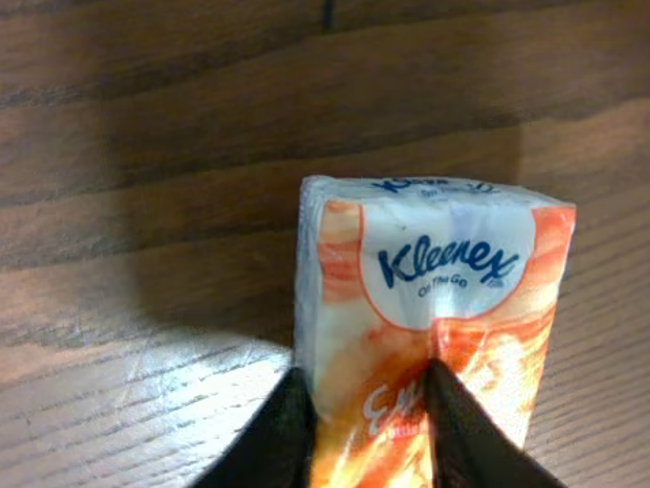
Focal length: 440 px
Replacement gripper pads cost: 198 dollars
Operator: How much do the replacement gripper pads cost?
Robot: The replacement gripper pads cost 198 dollars.
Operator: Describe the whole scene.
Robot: A small orange and white pack of Kleenex tissues lies on a brown wooden surface with visible grain. Dark gripper tips reach in from the bottom of the view, and a shadow falls across the wood to the left of the pack.
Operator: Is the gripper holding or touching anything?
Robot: The gripper's tips are over the tissue pack, but it's not clear whether they are touching it.
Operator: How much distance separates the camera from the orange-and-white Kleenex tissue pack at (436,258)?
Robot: It's roughly 0.08 meters from the lens.
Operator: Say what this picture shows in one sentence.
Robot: The picture shows a Kleenex tissue pack on a wooden surface, with dark gripper tips in front of it.
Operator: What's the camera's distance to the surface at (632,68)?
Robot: About 0.10 meters.
